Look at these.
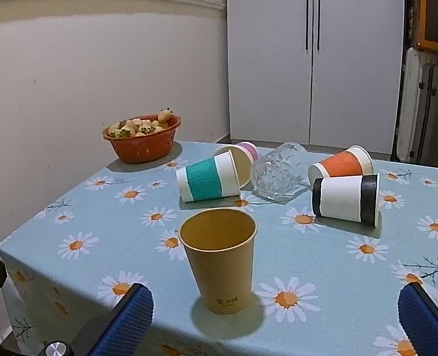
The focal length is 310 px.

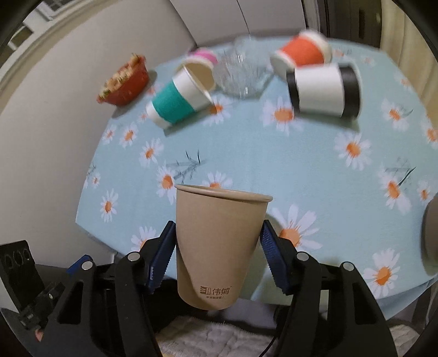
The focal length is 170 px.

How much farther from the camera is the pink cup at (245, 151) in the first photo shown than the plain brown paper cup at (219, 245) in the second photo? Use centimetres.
41.1 cm.

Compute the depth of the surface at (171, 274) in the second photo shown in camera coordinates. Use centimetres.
About 18.4 cm.

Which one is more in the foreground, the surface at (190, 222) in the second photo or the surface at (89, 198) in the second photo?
The surface at (190, 222) in the second photo.

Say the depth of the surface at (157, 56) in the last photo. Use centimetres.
About 85.0 cm.

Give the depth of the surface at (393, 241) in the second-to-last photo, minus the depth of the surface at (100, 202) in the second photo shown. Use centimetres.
6.3 cm.

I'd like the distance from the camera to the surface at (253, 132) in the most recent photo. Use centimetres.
About 21.0 cm.

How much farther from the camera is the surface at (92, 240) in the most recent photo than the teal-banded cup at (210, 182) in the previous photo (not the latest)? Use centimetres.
13.9 cm.

